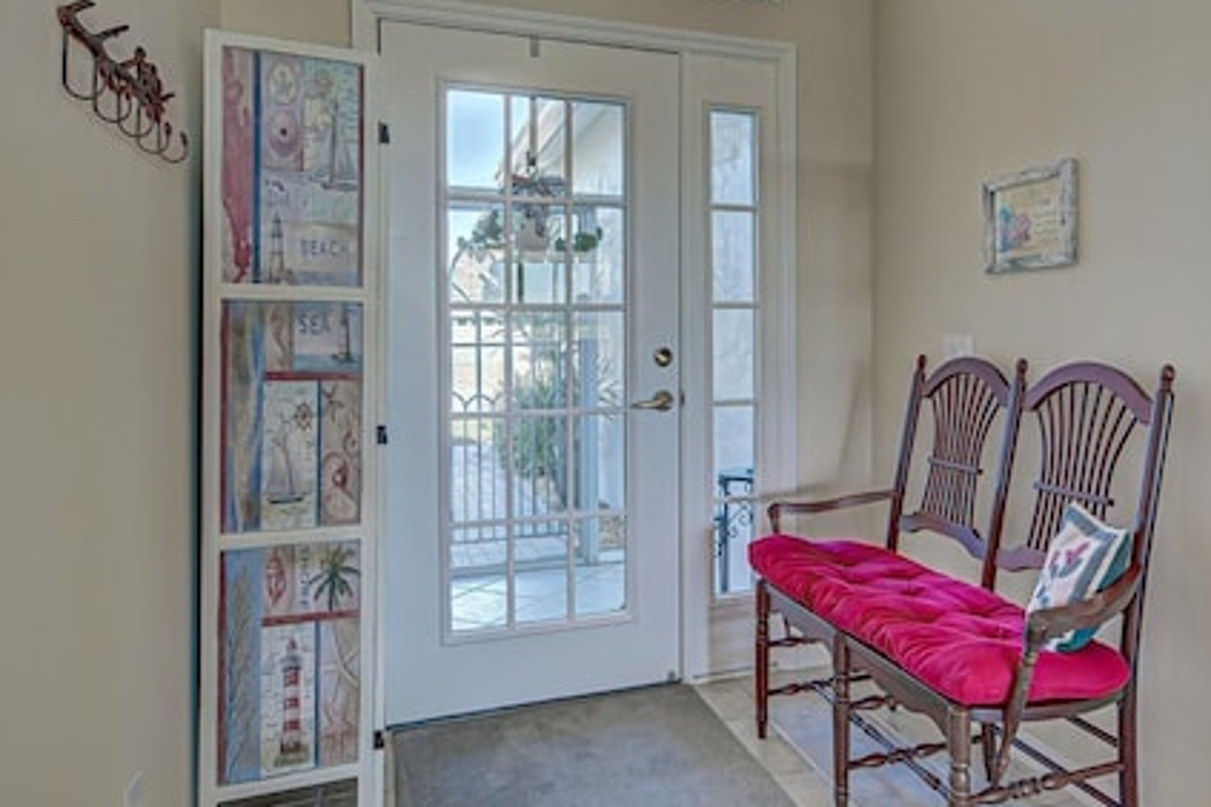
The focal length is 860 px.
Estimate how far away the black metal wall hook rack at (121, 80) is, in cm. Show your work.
Edge pixels: (58, 6), (184, 161)
Physical size ≈ 35.0 cm
Size in pixels = √((184 − 58)² + (161 − 6)²) = 200 px
Depth = focal length × physical size / size in pixels = 860 × 35.0 / 200 = 150.5 cm
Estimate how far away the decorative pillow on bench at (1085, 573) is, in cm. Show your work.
Edge pixels: (1103, 521), (1049, 652)
Physical size ≈ 29.4 cm
Size in pixels = √((1103 − 1049)² + (652 − 521)²) = 142 px
Depth = focal length × physical size / size in pixels = 860 × 29.4 / 142 = 178.1 cm
